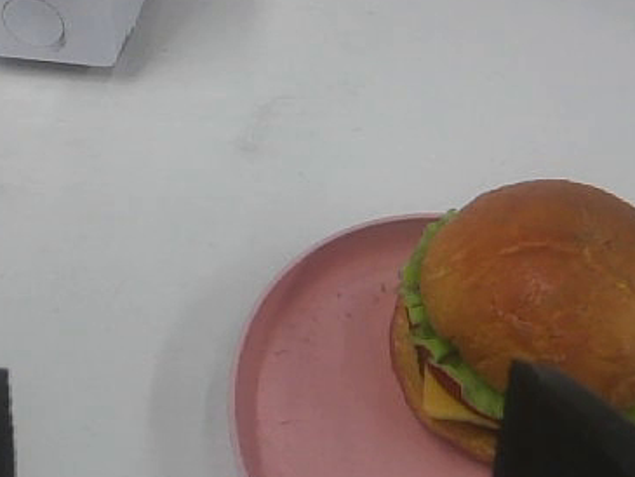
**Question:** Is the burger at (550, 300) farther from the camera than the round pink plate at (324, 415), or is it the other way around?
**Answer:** round pink plate

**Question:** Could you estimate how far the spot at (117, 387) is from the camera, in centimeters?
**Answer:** 39.9

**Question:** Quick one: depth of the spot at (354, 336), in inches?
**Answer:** 16.5

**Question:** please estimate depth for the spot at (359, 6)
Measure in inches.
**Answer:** 23.7

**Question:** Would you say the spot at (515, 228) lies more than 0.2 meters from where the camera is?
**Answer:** Yes

